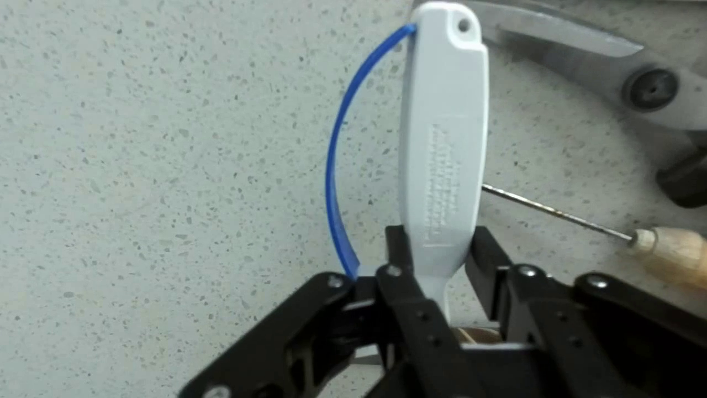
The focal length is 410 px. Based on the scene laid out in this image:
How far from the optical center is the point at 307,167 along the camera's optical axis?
0.674 ft

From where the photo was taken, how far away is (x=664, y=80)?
15.7 cm

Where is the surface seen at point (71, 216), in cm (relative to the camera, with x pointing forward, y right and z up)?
(23.1, -16.2, -0.9)

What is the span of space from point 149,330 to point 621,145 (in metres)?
0.277

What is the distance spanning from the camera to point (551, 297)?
0.102m

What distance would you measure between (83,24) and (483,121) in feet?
0.628

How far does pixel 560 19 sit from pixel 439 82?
6.9cm

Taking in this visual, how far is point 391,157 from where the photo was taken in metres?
0.198

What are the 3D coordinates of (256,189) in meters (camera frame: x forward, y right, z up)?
(0.212, -0.053, 0.006)

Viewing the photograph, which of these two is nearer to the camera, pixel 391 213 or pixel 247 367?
pixel 247 367

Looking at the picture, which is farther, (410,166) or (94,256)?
(94,256)

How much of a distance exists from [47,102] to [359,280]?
0.198 meters

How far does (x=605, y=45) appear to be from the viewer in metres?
0.160

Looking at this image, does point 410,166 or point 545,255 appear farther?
point 545,255

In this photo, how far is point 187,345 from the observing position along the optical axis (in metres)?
0.252

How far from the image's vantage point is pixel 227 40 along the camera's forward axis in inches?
7.45

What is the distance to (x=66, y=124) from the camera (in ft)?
0.697
